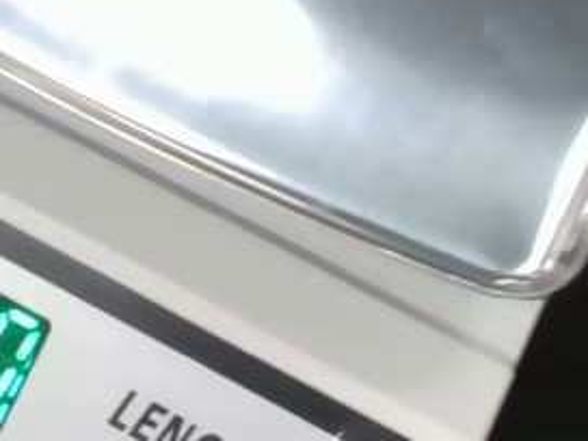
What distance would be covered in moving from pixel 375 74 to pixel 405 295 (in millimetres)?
44

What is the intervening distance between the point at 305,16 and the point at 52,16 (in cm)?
5.1

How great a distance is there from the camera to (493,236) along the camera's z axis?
247mm

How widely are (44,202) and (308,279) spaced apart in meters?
0.06

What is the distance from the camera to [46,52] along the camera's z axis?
0.834 ft

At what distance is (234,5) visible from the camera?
0.27m

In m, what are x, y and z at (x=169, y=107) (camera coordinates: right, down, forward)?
(-0.024, -0.022, 0.254)

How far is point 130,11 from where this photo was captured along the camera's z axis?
262 millimetres

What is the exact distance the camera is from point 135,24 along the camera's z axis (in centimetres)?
26.1

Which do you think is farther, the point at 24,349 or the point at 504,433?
the point at 504,433

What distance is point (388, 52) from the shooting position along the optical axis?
0.873 ft

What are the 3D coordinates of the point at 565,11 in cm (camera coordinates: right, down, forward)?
(5.5, -4.3, 27.5)

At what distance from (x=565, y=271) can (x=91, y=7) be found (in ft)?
0.34

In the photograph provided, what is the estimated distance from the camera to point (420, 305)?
0.847 feet

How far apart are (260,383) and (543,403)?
0.09 metres

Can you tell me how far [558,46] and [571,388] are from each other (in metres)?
0.09

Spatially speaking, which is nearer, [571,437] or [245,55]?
[245,55]

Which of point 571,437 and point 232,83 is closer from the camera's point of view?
point 232,83

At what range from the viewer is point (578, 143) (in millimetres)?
259

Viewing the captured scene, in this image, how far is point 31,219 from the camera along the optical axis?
0.26 meters

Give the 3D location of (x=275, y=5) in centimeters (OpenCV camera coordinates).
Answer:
(-0.4, -4.4, 26.8)
